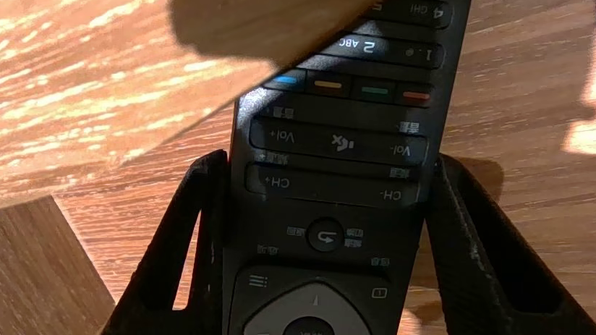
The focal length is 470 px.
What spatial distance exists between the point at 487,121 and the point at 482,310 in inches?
3.26

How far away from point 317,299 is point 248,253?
1.8 cm

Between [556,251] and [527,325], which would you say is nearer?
[527,325]

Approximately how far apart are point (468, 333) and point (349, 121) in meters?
0.044

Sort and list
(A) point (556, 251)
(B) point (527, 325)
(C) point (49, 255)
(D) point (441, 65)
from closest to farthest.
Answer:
(B) point (527, 325) < (D) point (441, 65) < (A) point (556, 251) < (C) point (49, 255)

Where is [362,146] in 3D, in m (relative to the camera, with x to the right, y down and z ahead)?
(0.013, -0.004, 0.096)

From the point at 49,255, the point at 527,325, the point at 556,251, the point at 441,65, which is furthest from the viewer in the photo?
the point at 49,255

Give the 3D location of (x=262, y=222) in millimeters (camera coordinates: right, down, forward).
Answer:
(-8, 12, 99)

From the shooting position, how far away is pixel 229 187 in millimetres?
99

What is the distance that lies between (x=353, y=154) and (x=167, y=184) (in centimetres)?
11.7

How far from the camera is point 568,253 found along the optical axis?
153mm

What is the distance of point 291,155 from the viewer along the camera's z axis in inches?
3.78

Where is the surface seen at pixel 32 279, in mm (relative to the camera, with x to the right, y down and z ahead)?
(-126, 53, 212)

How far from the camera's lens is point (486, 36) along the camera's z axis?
0.434ft

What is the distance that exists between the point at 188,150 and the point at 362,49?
105 millimetres

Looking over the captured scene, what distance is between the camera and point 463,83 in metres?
0.141

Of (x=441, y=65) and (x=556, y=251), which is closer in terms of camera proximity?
(x=441, y=65)

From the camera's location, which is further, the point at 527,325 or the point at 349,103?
the point at 349,103

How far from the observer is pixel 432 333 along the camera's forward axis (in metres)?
0.192

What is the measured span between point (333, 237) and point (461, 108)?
69 millimetres

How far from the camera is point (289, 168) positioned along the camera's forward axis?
9.7 cm

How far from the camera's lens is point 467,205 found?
95mm

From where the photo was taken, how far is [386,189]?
0.323ft
